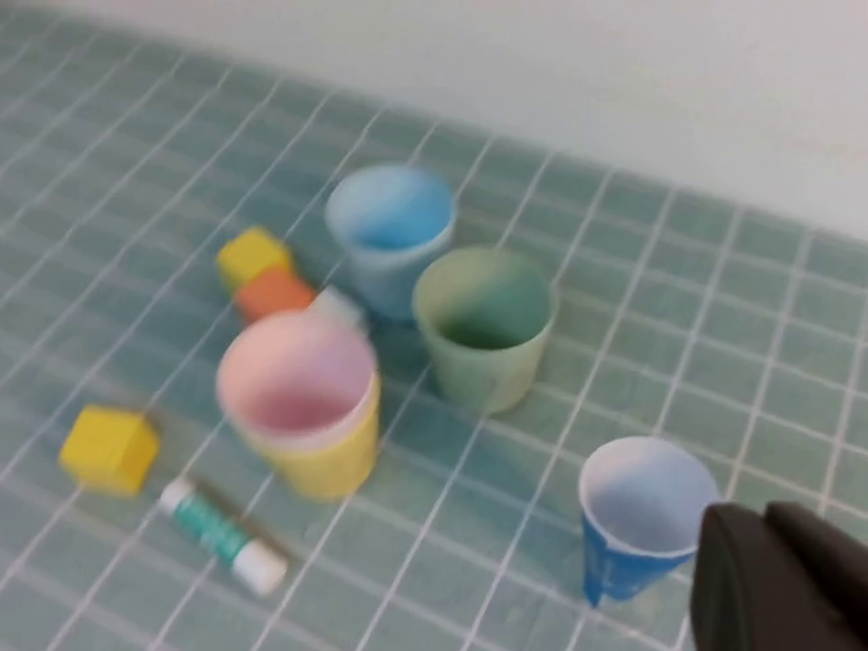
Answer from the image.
<question>After trading the spots of the green cup at pixel column 483, row 304 and the orange block at pixel column 275, row 290, which way would the green cup at pixel column 483, row 304 have moved in the picture, left or right?
[a] left
[b] right</question>
<answer>a</answer>
<question>To make space for a caption beside the orange block at pixel column 275, row 290, away from the green cup at pixel column 483, row 304, should the image be padded on the right or left edge?
[a] left
[b] right</question>
<answer>a</answer>
